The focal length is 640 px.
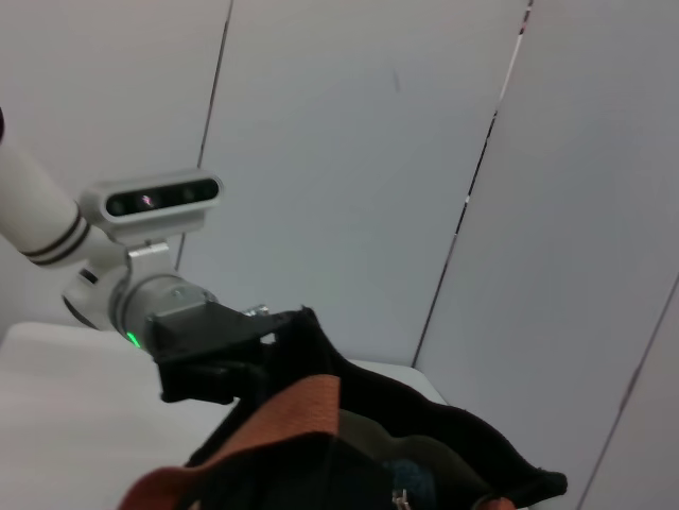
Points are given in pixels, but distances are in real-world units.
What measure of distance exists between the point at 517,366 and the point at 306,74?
18.11 inches

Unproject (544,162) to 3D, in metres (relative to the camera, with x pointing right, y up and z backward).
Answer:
(0.248, 0.118, -0.807)

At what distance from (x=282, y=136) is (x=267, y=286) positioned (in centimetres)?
21.6

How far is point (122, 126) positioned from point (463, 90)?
1.506ft

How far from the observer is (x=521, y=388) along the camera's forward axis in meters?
0.790

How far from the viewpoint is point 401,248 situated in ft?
3.162

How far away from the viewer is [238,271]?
907 mm

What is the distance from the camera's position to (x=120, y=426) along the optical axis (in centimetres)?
67.6

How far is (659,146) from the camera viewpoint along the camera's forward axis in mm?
640

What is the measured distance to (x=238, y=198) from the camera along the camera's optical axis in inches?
34.32

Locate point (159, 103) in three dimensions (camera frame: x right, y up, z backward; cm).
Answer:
(-23.2, 19.0, -80.3)

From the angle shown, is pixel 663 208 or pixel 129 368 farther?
pixel 129 368

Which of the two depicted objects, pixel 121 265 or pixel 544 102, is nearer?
pixel 121 265

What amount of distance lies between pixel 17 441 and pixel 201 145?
408mm

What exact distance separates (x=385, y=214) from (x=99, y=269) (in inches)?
20.42

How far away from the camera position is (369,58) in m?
0.857

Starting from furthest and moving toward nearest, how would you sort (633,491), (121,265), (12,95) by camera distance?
1. (12,95)
2. (633,491)
3. (121,265)

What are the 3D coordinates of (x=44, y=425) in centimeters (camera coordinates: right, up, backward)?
(-30.0, -16.7, -64.4)

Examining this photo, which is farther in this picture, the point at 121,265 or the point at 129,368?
the point at 129,368

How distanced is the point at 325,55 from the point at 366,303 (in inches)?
14.41

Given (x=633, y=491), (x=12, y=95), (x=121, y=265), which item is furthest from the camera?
(x=12, y=95)

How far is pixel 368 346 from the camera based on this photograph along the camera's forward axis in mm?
1008

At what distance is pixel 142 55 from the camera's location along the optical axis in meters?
0.781
